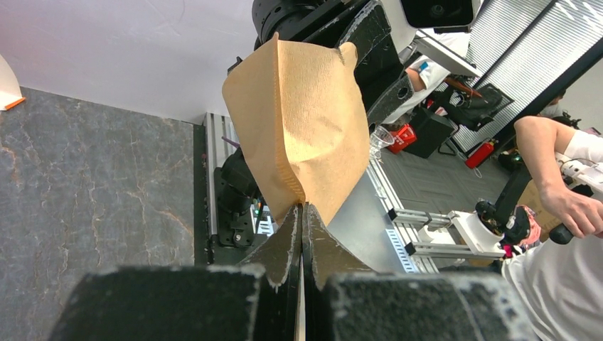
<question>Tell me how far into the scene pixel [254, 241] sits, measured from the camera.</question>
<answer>Around 23.8in.</answer>
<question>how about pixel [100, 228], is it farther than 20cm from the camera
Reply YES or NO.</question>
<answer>YES.</answer>
